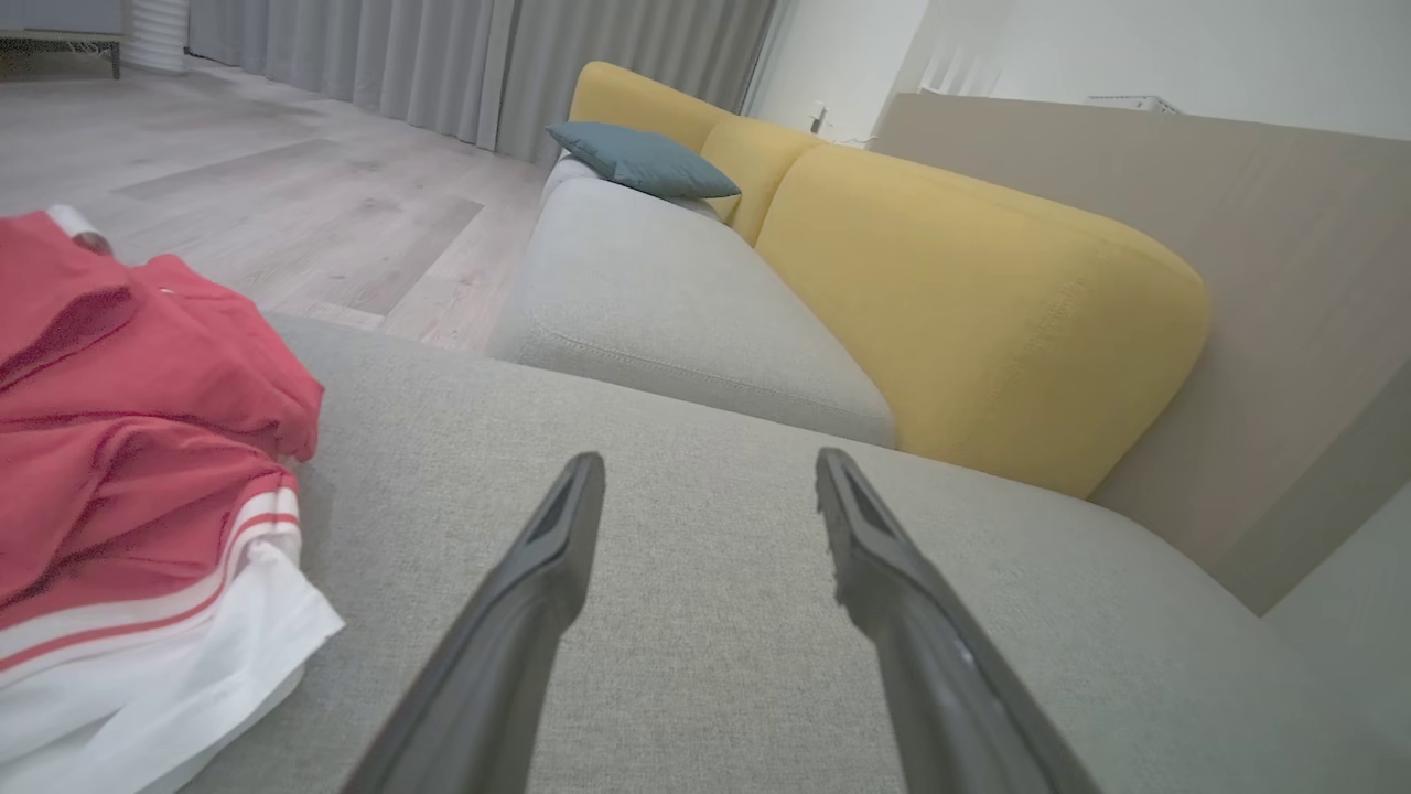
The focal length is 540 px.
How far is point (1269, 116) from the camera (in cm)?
94.1
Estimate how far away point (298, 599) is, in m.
0.175
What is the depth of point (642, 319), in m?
0.683
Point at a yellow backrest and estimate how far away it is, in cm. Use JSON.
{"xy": [1011, 310], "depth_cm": 69.9}
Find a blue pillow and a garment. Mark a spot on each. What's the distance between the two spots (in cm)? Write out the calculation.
Blue pillow: pixel (639, 158), depth ≈ 159.5 cm
Garment: pixel (169, 619), depth ≈ 17.0 cm
Offset in the image plane ≈ 85.0 cm
Depth offset = 159.5 - 17.0 = 142.5 cm
Total distance = sqrt(offset in the image plane^2 + depth offset^2) = sqrt(85.0^2 + 142.5^2) = 165.9 cm
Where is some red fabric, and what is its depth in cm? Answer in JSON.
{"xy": [159, 393], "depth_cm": 18.3}
